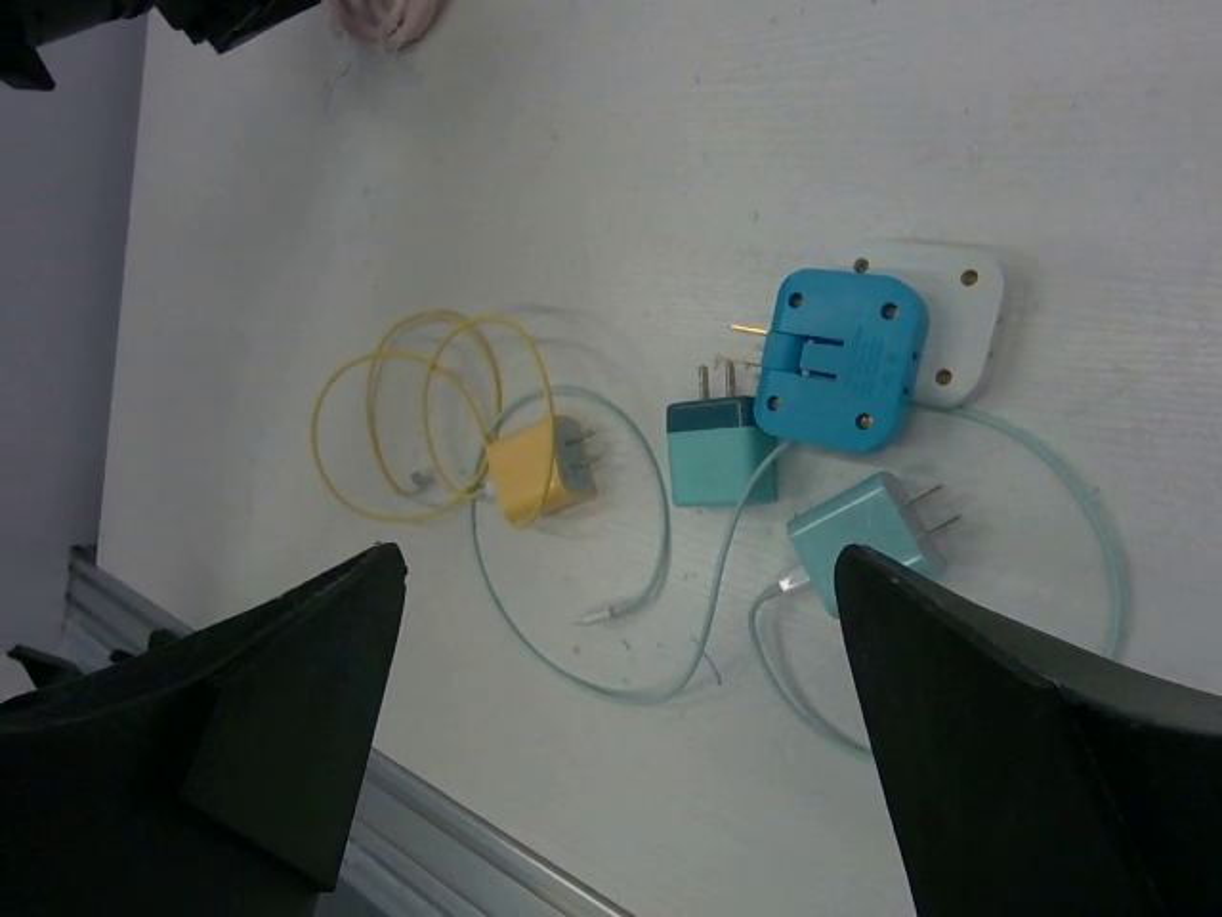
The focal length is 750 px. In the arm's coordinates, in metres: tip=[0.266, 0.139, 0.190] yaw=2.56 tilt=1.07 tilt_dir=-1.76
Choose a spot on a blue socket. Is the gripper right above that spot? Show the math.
Blue socket: at (841, 358)
Spot straight below the gripper: (886, 541)
Gap right in the image ≈ -0.003 m
Gap up in the image ≈ 0.067 m
Image right, in the arm's axes = (cos(yaw), sin(yaw)) = (cos(2.56), sin(2.56)) = (-0.836, 0.549)
Image up, in the arm's axes = (-sin(yaw), cos(yaw)) = (-0.549, -0.836)
Move = gap right × image right + gap up × image up = -0.003 × (-0.836, 0.549) + 0.067 × (-0.549, -0.836) = (-0.034, -0.058) m
Target = tip + move = (0.266, 0.139) + (-0.034, -0.058) = (0.232, 0.081) m
Length of the move = √((-0.034)² + (-0.058)²) = 0.067 m
Lined up (within 0.02 m)? 0.067 ≥ 0.02, so no
